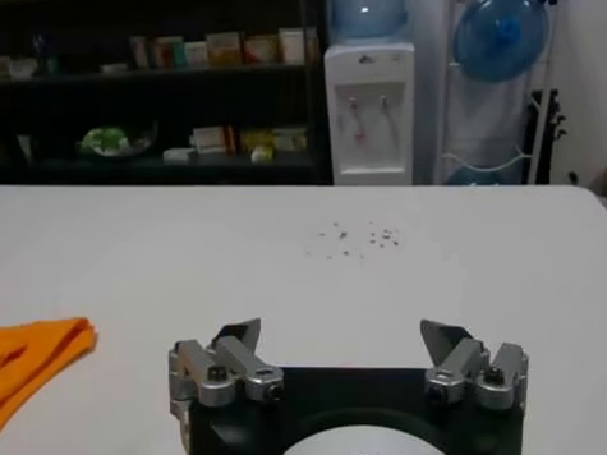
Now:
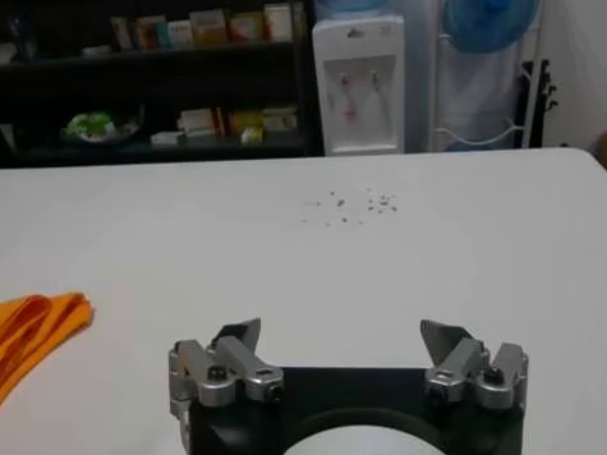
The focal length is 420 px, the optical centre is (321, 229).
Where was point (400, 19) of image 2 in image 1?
[410, 48]
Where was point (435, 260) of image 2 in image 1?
[434, 297]
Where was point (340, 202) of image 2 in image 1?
[343, 234]
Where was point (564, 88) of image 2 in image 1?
[572, 118]
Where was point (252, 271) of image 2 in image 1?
[254, 301]
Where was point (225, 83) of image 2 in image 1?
[238, 103]
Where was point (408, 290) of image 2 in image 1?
[406, 328]
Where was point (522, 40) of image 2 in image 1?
[531, 70]
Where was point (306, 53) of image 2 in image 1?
[317, 76]
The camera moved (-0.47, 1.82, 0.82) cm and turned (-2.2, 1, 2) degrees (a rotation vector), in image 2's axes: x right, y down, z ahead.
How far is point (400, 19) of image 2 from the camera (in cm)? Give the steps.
In image 1: (410, 48)
Lens distortion: small
With the camera's turn undone = (410, 48) rotated by (2.2, -1, -2) degrees = (397, 26)
Parallax in y = 26 - 19 = 7 px, too small to triangulate
Depth by eye: about 133.1 cm
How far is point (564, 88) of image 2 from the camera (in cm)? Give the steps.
In image 1: (572, 118)
Lens distortion: small
With the camera's turn undone = (572, 118) rotated by (2.2, -1, -2) degrees = (561, 93)
Parallax in y = 93 - 88 = 5 px, too small to triangulate
Depth by eye: about 167.8 cm
